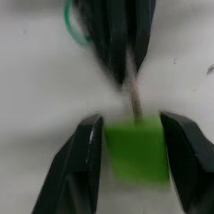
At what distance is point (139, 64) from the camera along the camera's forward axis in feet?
0.289

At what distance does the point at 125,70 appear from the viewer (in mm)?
84

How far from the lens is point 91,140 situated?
0.068 m

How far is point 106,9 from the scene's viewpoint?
73mm

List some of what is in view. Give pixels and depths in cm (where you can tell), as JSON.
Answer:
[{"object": "lace", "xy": [73, 31]}, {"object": "light green block", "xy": [137, 147], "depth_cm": 8.0}]

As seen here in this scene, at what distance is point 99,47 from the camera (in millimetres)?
82

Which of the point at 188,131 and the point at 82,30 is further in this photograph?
the point at 82,30

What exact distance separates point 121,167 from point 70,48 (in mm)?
73

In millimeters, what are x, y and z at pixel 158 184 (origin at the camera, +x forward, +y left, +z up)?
(84, -25, -38)

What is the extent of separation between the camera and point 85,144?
66mm

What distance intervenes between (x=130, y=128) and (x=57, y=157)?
3.4 centimetres

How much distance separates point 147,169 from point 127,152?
0.040 feet

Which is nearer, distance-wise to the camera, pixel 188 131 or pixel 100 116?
pixel 188 131

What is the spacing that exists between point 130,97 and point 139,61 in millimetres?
20

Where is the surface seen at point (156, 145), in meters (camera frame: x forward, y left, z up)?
(0.077, -0.022, -0.018)

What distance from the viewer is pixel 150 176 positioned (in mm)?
83

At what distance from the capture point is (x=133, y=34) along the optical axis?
7.8 centimetres

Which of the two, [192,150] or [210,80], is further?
[210,80]
